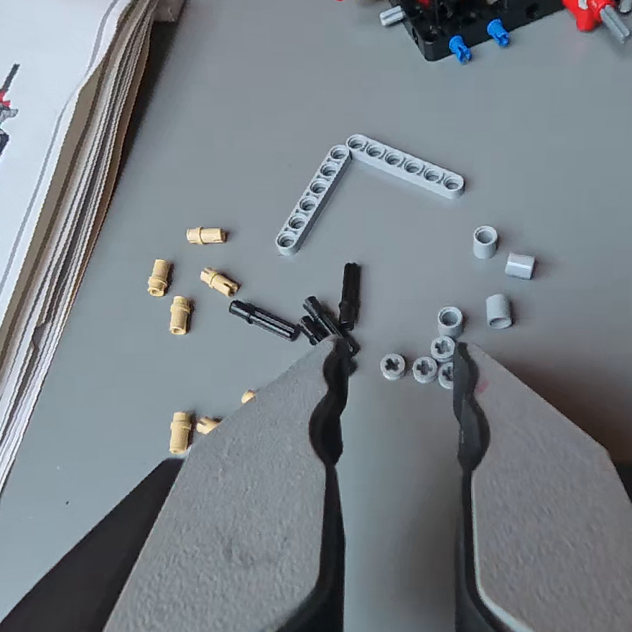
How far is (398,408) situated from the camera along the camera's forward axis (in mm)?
168

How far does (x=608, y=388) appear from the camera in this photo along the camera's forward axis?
0.155 meters

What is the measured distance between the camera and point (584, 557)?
2.68 inches

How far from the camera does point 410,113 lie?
226 mm

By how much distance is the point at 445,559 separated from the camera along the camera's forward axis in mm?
143

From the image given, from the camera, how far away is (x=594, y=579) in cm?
6.5
